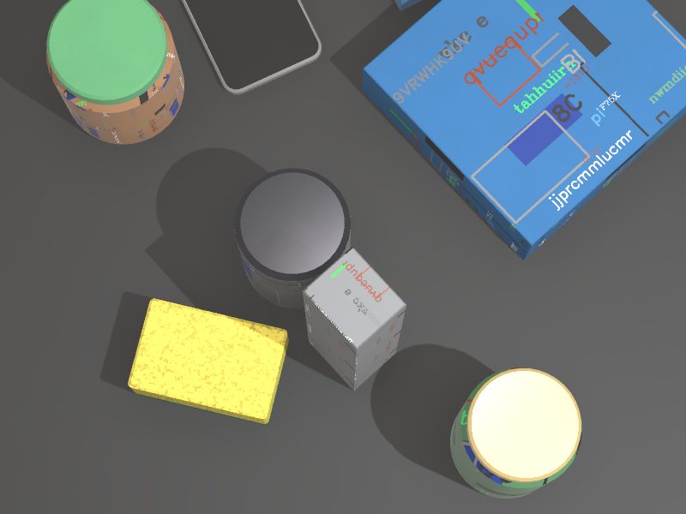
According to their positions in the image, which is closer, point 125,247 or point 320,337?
point 320,337

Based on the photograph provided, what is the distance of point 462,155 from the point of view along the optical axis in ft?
3.706

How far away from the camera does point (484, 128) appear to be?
1.133m

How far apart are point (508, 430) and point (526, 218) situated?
0.562ft

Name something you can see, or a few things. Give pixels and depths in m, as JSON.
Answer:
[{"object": "sponge", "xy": [209, 361], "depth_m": 1.111}, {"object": "can", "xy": [291, 233], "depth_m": 1.058}]

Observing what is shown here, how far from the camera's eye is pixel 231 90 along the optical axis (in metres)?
1.184

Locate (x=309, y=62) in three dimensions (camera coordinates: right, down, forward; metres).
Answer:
(-0.024, -0.139, 1.194)

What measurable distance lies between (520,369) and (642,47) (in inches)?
10.40

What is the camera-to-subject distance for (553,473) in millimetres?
1010

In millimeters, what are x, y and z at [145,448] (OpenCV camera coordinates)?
(-135, 131, 1140)

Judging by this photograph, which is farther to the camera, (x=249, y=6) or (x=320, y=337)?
(x=249, y=6)

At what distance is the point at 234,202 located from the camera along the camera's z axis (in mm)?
1175

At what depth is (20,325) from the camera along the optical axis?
3.797 feet

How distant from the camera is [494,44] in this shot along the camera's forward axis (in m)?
1.145

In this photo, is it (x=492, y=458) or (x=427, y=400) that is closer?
(x=492, y=458)

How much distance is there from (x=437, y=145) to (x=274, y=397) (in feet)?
0.669

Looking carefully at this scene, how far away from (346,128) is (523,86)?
0.132 meters

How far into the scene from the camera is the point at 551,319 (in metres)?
1.159
